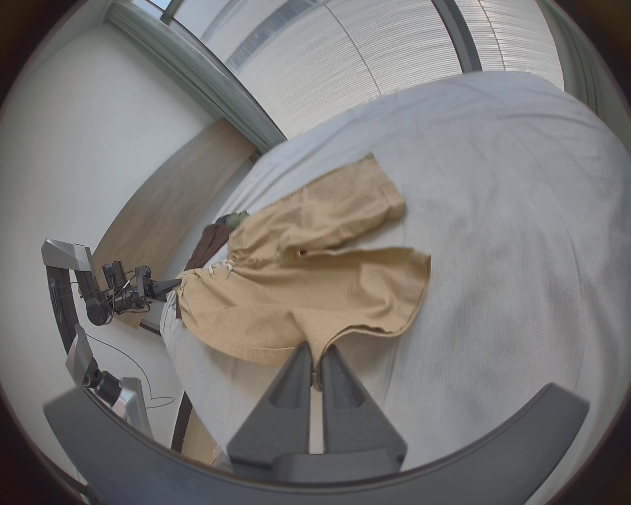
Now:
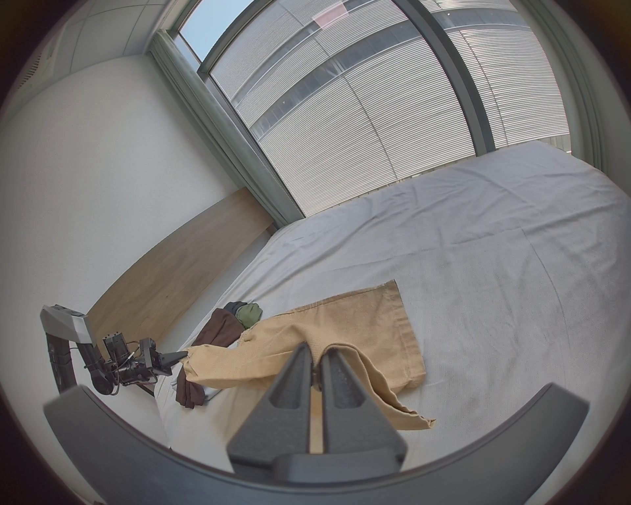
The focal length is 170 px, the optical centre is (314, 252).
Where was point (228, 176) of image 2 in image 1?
[205, 110]
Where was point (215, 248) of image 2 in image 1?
[200, 179]
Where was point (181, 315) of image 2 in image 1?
[175, 248]
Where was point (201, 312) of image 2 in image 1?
[194, 243]
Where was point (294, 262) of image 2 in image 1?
[279, 171]
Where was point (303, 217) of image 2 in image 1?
[285, 139]
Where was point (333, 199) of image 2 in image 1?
[316, 119]
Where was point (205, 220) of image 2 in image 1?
[186, 154]
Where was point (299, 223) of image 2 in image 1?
[282, 145]
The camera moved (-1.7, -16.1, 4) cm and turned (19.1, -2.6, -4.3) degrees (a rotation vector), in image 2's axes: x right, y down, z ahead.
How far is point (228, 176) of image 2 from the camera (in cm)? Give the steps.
Match in image 1: (205, 110)
Lens distortion: too large to triangulate
Depth by eye ≈ 129.5 cm
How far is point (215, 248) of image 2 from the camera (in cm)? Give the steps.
Match in image 1: (200, 179)
Lens distortion: too large to triangulate
Depth by eye ≈ 103.1 cm
